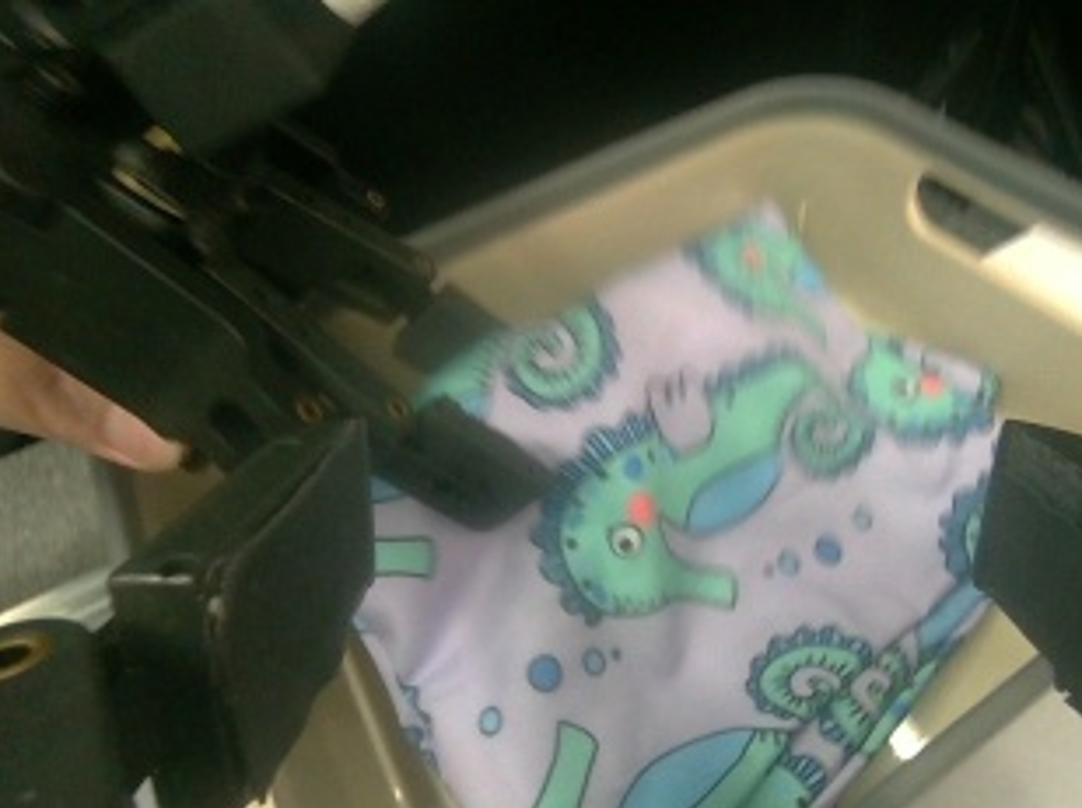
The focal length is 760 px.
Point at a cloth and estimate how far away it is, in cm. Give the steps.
Location: (656, 652)
Edge pixels: (439, 379), (894, 724)
Size in pixels = √((894 − 439)² + (724 − 379)²) = 571 px
Actual size ≈ 14.8 cm
Depth = focal length × actual size ÷ size in pixels = 760 × 14.8 ÷ 571 = 19.7 cm
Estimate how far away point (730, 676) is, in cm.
19.2
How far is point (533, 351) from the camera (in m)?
0.218
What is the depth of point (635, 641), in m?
0.195
